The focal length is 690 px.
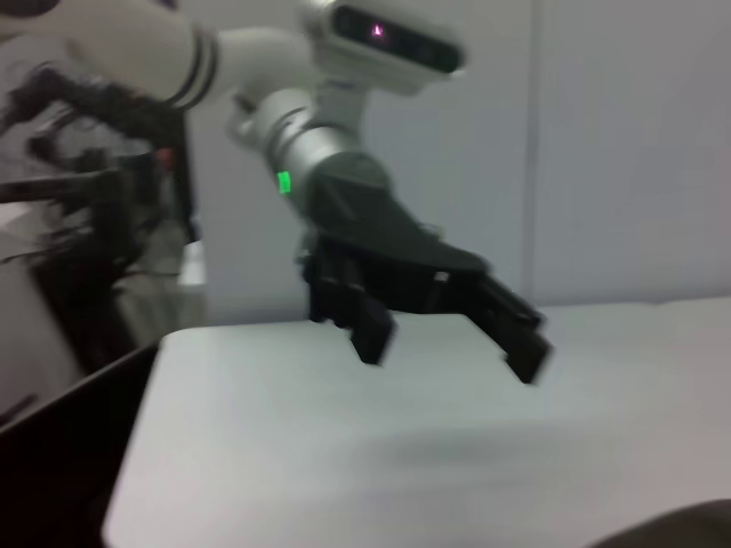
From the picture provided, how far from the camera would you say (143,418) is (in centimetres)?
57.1

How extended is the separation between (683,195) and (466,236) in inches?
10.62

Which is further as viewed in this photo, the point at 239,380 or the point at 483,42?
the point at 483,42

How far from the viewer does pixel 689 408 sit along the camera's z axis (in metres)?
0.575

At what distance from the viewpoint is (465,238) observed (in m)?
0.822

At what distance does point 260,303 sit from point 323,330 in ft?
0.300

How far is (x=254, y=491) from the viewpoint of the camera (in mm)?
464

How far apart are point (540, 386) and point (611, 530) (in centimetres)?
21.3

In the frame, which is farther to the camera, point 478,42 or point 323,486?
point 478,42

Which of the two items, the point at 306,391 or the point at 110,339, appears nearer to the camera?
the point at 306,391

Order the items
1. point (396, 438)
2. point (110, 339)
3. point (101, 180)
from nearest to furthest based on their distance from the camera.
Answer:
point (396, 438), point (101, 180), point (110, 339)

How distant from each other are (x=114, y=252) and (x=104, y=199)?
15.0 centimetres

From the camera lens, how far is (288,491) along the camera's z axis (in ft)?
1.521

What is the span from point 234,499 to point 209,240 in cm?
39.6

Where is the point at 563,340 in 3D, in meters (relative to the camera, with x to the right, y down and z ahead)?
(0.203, 0.068, 0.735)

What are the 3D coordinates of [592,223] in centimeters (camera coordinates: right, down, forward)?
(26.5, -6.5, 83.7)

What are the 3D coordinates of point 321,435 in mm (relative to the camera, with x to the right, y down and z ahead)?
(-40, 123, 538)

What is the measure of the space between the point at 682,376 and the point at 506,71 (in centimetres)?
37.1

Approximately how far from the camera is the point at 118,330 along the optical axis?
1.670 meters

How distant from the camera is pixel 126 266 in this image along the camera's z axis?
156.5cm

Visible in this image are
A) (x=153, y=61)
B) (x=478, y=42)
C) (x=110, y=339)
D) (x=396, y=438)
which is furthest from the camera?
(x=110, y=339)

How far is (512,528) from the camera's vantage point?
420 millimetres

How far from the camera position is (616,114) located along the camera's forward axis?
0.803 meters
